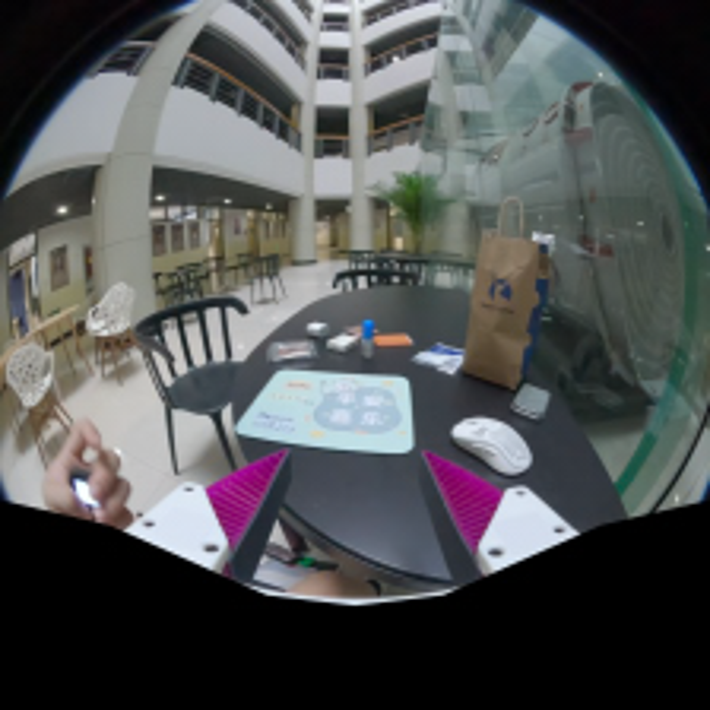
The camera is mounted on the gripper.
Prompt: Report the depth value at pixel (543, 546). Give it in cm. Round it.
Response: 5 centimeters

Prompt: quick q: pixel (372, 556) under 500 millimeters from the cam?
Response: yep

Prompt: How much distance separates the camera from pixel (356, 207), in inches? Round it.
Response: 269 inches

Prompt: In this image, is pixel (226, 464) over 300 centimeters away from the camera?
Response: nope

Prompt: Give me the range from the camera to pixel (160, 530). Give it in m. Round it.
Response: 0.06 meters

